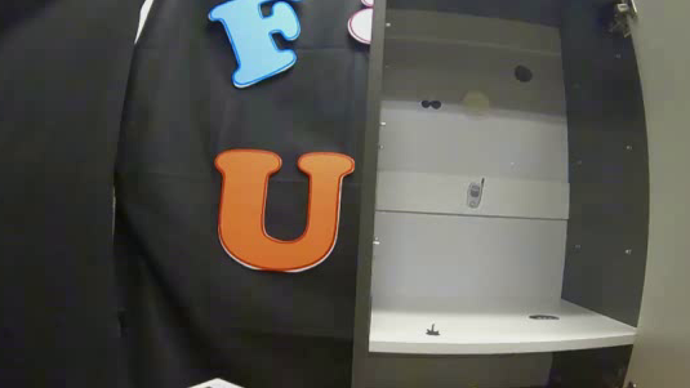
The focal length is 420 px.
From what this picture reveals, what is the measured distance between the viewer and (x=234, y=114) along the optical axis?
921 millimetres

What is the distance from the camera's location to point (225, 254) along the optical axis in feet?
2.830

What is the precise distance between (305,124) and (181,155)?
0.974 ft

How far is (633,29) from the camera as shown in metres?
0.417

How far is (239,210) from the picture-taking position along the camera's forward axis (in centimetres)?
87.3

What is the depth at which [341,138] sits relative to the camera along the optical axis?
0.890 metres

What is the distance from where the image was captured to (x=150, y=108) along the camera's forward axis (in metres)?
0.904

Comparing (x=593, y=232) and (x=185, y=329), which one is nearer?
(x=593, y=232)

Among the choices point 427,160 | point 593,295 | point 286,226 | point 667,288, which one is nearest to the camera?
point 667,288

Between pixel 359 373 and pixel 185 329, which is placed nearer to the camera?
pixel 359 373

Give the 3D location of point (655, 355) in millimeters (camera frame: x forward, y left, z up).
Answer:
(340, -356, -206)

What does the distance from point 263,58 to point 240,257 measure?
0.531m

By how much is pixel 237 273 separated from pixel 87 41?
715 mm

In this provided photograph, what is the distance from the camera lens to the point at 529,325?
1.499 ft

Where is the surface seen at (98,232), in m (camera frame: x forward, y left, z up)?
(0.814, 0.560, -0.090)

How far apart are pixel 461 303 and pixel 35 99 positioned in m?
0.935

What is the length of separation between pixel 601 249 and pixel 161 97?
0.985 m

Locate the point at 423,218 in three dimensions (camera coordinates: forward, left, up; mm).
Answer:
(666, -129, -45)

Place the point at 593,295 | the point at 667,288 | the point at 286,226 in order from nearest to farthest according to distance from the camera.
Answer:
the point at 667,288 → the point at 593,295 → the point at 286,226

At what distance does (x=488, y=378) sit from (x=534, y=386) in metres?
0.098

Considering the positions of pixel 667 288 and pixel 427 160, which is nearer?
pixel 667 288

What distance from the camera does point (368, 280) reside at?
1.367 ft

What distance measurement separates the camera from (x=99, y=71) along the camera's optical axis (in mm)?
812
